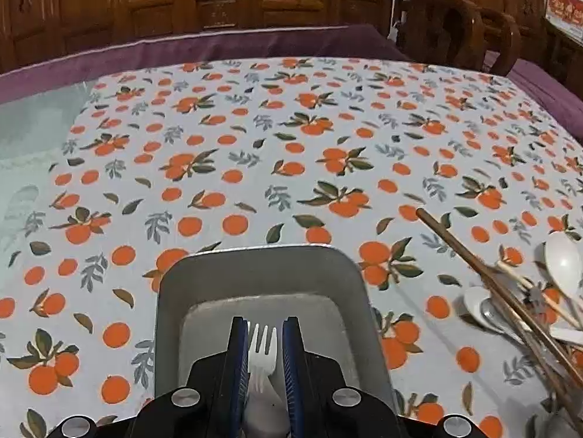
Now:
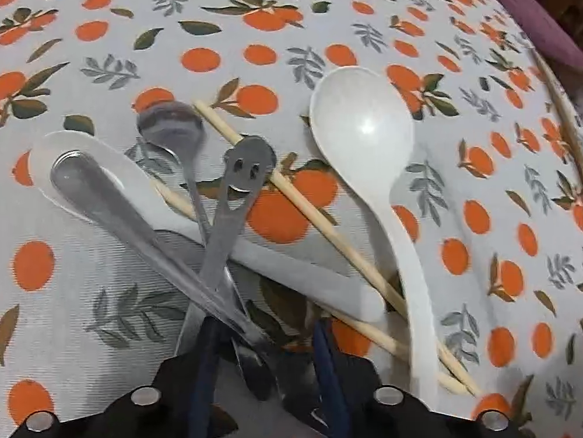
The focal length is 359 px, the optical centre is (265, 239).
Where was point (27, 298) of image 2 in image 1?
[473, 376]
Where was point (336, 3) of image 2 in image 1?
[506, 177]
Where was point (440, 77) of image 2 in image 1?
[567, 216]
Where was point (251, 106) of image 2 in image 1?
[514, 260]
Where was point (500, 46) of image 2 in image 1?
[579, 172]
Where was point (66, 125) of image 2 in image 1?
[442, 281]
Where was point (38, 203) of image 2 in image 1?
[455, 328]
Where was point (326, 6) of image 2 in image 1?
[504, 181]
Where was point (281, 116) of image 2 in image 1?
[526, 263]
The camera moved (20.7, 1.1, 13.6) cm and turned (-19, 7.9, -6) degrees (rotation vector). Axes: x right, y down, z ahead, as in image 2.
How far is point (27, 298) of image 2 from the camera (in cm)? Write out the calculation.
Match in image 1: (473, 376)
Lens distortion: too large to triangulate
Depth ~ 12.0 cm
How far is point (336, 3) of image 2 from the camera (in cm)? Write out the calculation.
Match in image 1: (506, 177)
Lens distortion: too large to triangulate
Depth ~ 23.0 cm
